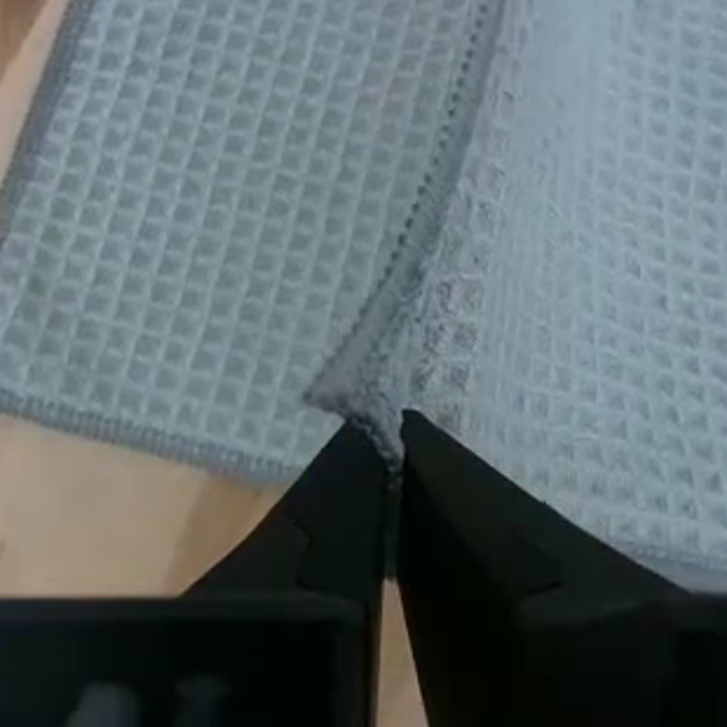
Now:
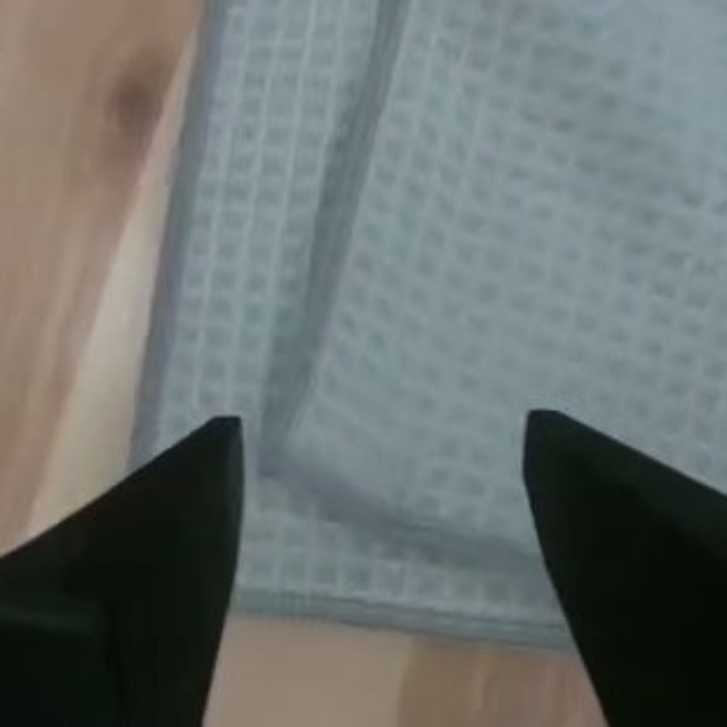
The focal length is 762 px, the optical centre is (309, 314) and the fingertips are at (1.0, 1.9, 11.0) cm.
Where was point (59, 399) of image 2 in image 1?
out of view
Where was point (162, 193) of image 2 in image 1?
[44, 50]
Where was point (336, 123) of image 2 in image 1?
[209, 11]
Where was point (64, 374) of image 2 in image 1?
out of view
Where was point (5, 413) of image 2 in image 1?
out of view
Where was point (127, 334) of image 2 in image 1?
out of view
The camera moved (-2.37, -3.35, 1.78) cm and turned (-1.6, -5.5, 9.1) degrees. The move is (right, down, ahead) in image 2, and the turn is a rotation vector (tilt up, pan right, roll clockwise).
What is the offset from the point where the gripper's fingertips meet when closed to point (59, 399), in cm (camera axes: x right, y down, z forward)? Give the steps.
In image 1: out of view, so can't triangulate
Depth: about 17.2 cm
Right of the camera = (x - centre x) * depth / focal length = (59 - 309) * 17.2 / 762 = -5.6 cm
Down from the camera = (y - centre y) * depth / focal length = (399 - 314) * 17.2 / 762 = 1.9 cm
From the fingertips = (right, down, depth) - fingertips = (-5.6, 1.9, 17.2) - (1.0, 1.9, 11.0) = (-6.6, 0.0, 6.2) cm
Between the fingers? no
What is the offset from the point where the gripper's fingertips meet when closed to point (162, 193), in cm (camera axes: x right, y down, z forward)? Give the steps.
In image 1: (44, 50)
Lens distortion: small
Without the rotation = (44, 50) rotated by (1.6, 5.5, -9.1) degrees = (83, 73)
Parallax in y = 73 - 193 = -120 px
Pixels from centre = 73 - 314 = -241 px
Depth = (focal length * move down - pixels from centre * move ahead) / parallax = (762 * (-3.35) - (-241) * 1.78) / (-120) = (-2552.7 - (-428.98)) / (-120) = -2123.72 / (-120) = 17.7 cm
Right of the camera = (x - centre x) * depth / focal length = (162 - 309) * 17.7 / 762 = -3.4 cm
Down from the camera = (y - centre y) * depth / focal length = (193 - 314) * 17.7 / 762 = -2.8 cm
From the fingertips = (right, down, depth) - fingertips = (-3.4, -2.8, 17.7) - (1.0, 1.9, 11.0) = (-4.4, -4.7, 6.7) cm
Between the fingers? no
